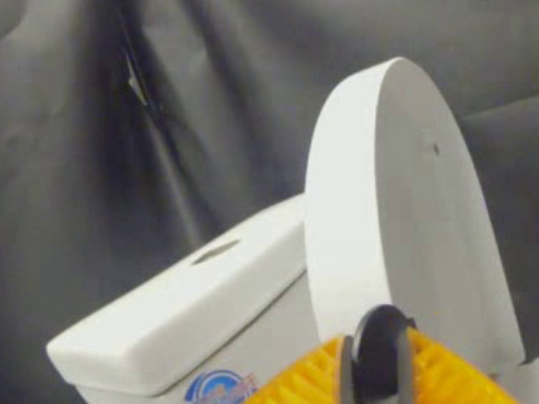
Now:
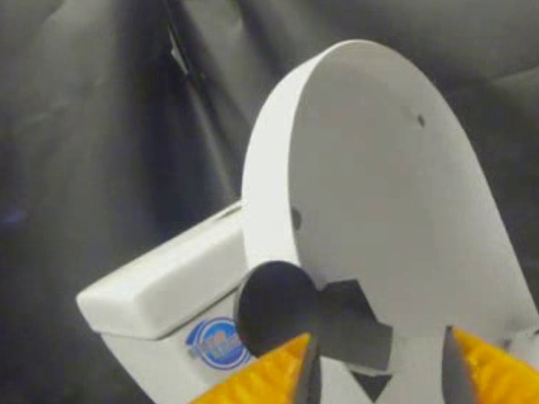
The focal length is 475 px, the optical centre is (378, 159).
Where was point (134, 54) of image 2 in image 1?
[92, 80]
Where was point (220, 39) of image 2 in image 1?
[182, 70]
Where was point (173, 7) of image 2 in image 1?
[132, 34]
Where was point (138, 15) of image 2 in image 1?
[97, 40]
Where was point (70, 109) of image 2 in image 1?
[24, 137]
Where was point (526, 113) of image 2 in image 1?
[496, 148]
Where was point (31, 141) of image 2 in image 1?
out of view
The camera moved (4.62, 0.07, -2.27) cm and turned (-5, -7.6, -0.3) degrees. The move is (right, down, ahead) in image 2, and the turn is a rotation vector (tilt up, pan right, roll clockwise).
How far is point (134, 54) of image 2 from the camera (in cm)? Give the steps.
In image 1: (92, 80)
Lens distortion: too large to triangulate
Estimated depth ≈ 64.2 cm
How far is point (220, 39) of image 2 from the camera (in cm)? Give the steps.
In image 1: (182, 70)
Lens distortion: too large to triangulate
Estimated depth ≈ 73.6 cm
